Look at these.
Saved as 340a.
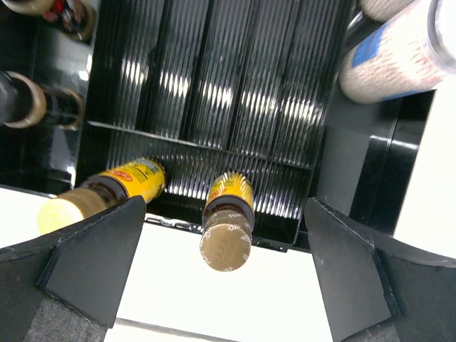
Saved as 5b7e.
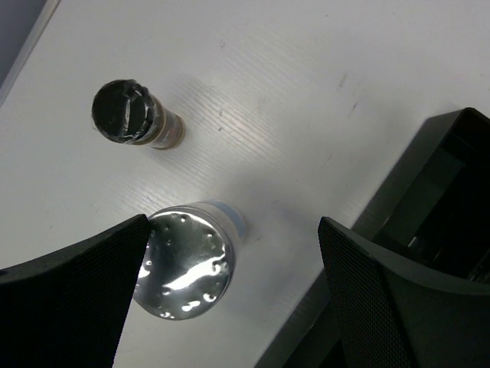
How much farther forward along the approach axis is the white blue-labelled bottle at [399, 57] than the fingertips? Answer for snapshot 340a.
8.9 cm.
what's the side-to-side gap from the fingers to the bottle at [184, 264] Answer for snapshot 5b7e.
It comes to 2.4 cm to the left.
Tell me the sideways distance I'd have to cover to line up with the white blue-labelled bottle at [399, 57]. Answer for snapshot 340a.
Just about 11.1 cm to the right.
